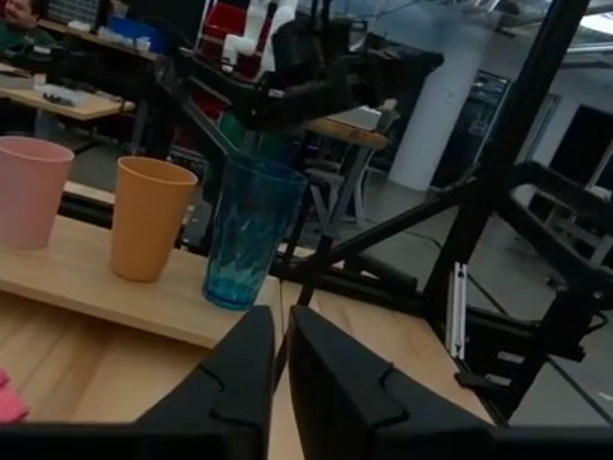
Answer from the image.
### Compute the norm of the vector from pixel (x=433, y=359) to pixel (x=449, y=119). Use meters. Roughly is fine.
4.45m

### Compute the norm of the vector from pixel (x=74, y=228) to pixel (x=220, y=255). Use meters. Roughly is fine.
0.22m

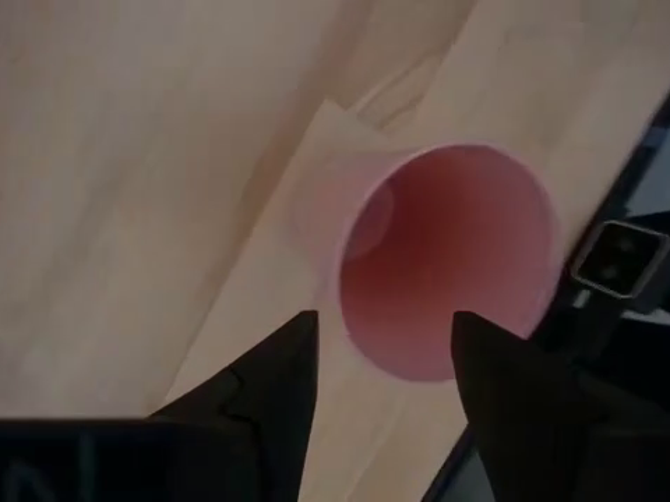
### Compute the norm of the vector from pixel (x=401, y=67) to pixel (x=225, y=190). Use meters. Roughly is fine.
0.11m

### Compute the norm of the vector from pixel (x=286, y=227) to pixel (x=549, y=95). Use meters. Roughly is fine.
0.18m

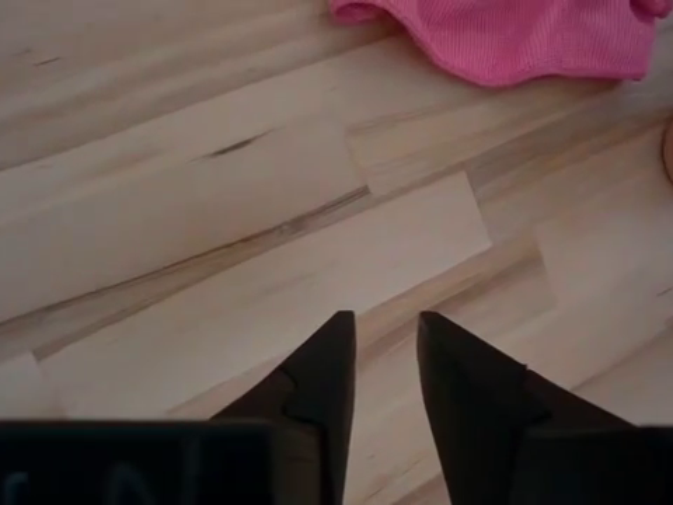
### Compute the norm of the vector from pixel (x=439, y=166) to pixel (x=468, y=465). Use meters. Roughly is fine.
0.17m

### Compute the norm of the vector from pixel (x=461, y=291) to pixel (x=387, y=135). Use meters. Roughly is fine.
0.09m

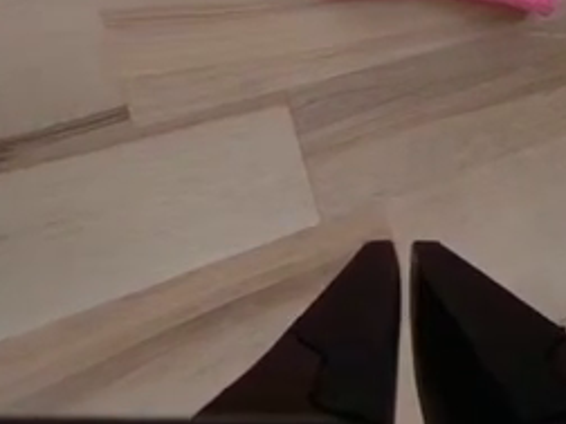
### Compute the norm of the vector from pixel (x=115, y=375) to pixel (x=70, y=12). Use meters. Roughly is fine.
0.11m

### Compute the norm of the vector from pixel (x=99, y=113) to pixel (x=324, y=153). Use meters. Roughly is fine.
0.07m

